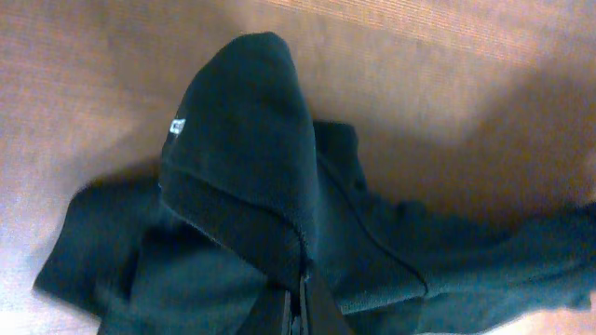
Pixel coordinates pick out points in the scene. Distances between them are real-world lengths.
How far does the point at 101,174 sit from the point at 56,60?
7.9 centimetres

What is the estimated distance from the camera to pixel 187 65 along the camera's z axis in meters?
0.22

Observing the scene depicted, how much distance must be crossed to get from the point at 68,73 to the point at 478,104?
354mm

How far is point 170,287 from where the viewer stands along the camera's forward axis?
216 mm

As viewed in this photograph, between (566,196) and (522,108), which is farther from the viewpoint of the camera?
(566,196)

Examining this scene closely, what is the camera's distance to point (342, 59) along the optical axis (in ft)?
0.84

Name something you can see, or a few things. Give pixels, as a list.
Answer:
- cloth (251, 167)

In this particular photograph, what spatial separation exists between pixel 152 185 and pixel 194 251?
0.06 m

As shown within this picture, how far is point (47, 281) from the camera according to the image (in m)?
0.20

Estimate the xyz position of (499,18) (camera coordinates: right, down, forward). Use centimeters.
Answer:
(20.1, -15.1, 30.0)

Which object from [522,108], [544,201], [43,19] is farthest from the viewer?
[544,201]

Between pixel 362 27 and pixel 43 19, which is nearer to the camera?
pixel 43 19

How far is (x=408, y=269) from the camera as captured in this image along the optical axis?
27.4 cm

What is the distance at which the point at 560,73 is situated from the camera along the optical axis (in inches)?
13.32

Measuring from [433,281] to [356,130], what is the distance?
15.4 centimetres

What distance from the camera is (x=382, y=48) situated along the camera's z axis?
0.27m

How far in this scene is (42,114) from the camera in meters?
0.20

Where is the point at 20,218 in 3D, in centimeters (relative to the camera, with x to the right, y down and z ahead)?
(-18.8, 3.4, 20.1)
